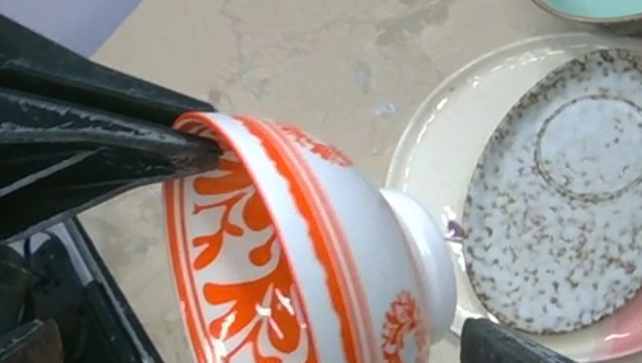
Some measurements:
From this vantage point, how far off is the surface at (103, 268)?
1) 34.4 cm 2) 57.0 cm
2
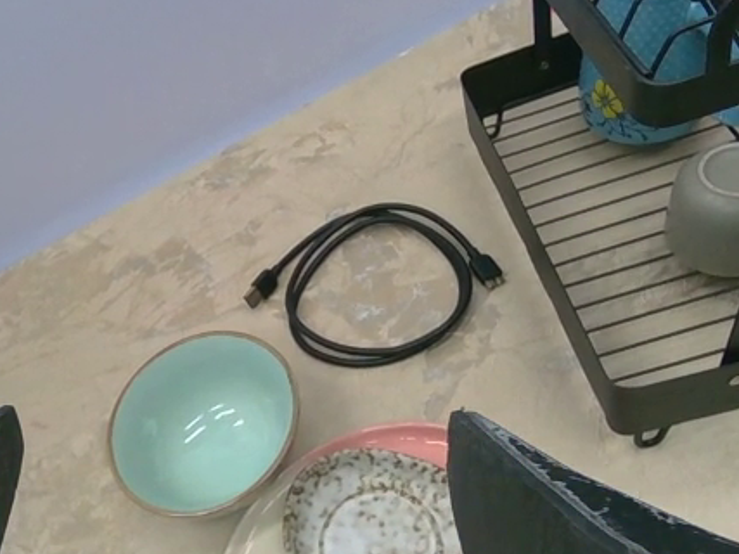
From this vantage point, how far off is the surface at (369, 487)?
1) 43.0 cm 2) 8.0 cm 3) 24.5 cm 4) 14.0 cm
1
